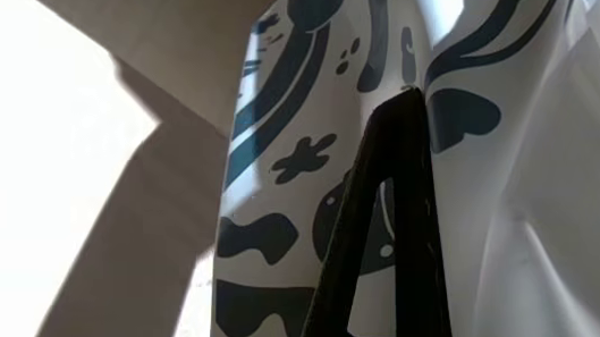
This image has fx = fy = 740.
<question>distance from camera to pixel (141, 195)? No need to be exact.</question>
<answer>29 cm</answer>
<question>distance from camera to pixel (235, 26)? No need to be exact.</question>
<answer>145 cm</answer>
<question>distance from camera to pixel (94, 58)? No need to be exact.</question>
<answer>30 cm</answer>
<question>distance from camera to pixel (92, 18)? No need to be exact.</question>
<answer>127 cm</answer>
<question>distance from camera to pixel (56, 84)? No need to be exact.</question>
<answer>29 cm</answer>
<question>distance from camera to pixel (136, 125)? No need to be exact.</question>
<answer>30 cm</answer>
